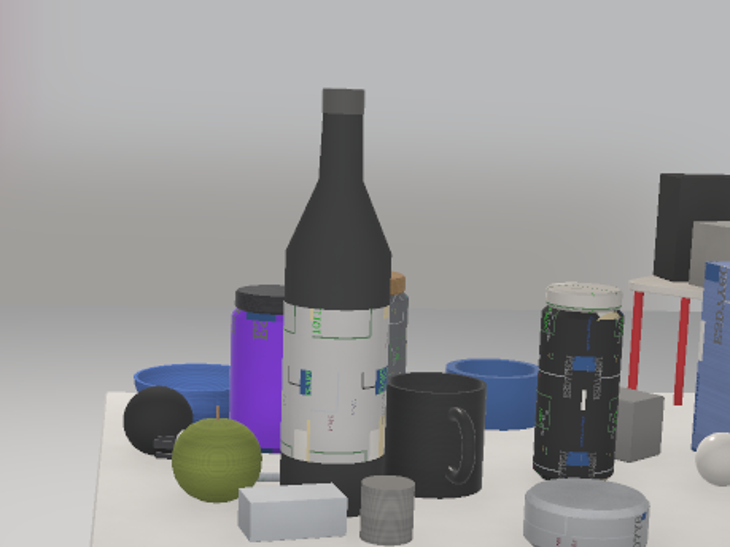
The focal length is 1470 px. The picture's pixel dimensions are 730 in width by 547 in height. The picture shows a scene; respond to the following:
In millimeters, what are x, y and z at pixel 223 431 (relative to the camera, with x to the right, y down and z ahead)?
(-101, 113, 1048)

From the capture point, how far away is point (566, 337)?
1124 mm

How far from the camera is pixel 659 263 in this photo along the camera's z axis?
1.373m

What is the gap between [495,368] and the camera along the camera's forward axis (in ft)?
4.562

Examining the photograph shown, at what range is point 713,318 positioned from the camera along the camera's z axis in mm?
1232

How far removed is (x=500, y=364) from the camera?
4.558ft

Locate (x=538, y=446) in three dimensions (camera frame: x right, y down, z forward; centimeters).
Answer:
(13.7, 13.6, 115.3)

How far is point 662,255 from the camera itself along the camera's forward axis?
53.79 inches

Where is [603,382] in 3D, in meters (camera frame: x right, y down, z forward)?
(0.184, 0.084, 1.128)

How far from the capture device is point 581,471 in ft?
3.722

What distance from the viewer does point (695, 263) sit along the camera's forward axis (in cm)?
132.4

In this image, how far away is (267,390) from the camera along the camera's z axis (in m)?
1.194
